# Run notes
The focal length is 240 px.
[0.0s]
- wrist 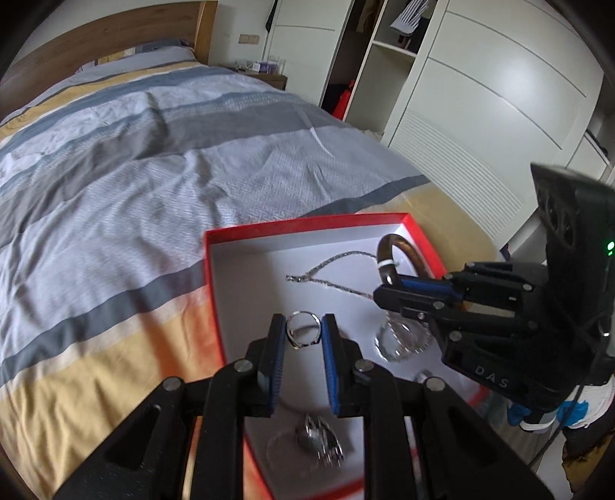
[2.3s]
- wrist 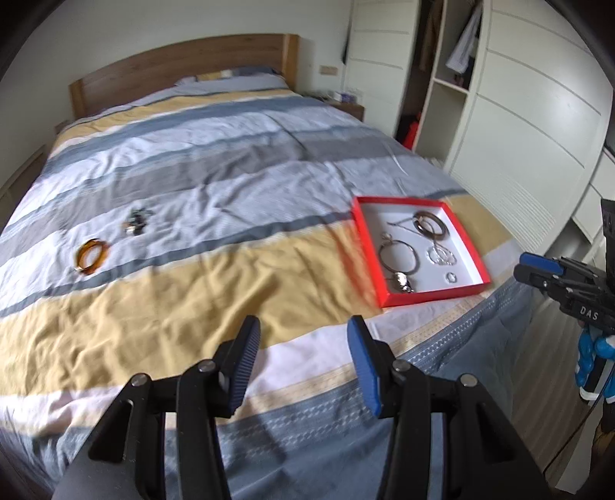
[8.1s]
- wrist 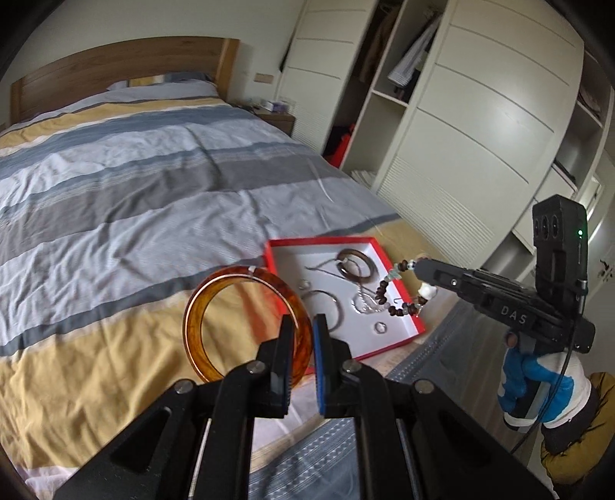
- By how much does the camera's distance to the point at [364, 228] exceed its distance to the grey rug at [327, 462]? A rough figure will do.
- 13 inches
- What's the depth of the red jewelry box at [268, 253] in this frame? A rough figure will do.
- 14 inches
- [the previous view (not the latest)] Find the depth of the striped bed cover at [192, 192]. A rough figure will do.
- 17 inches
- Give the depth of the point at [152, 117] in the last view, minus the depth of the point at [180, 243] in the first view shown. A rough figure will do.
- 23 inches
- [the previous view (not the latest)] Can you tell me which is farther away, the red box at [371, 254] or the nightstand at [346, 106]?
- the nightstand
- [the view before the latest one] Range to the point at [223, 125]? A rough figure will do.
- 29 inches
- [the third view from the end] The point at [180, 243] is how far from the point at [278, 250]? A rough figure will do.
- 4 inches
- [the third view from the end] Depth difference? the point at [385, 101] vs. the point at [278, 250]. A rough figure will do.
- 39 inches
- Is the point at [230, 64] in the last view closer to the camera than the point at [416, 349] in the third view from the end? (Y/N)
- N
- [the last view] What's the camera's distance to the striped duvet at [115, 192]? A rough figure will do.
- 15 inches
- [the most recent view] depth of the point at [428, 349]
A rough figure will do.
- 13 inches
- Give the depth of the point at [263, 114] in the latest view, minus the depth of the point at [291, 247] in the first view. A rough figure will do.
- 51 inches
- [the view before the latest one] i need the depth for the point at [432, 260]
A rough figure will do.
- 15 inches
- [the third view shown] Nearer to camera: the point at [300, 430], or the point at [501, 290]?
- the point at [501, 290]
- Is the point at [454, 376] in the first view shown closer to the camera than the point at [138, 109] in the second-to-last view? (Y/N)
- Y
